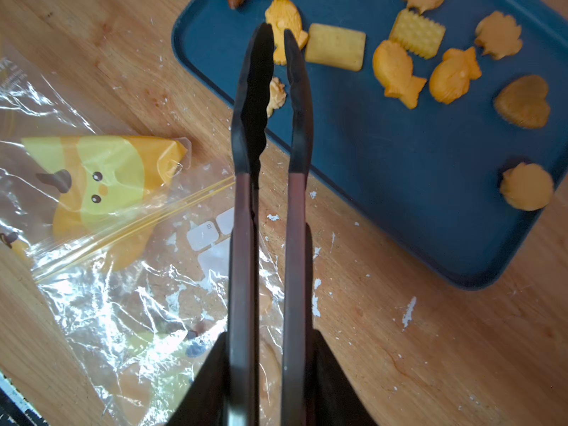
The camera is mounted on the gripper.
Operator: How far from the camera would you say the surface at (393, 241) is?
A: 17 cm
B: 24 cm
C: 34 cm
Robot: B: 24 cm
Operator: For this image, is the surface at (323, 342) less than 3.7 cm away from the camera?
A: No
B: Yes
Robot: A: No
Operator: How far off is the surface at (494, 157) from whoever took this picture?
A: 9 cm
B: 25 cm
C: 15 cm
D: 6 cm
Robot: B: 25 cm
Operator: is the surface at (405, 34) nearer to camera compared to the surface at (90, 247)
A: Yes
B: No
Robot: B: No
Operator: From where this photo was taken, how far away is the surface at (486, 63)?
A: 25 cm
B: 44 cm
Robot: A: 25 cm
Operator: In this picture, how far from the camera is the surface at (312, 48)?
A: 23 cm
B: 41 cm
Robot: A: 23 cm
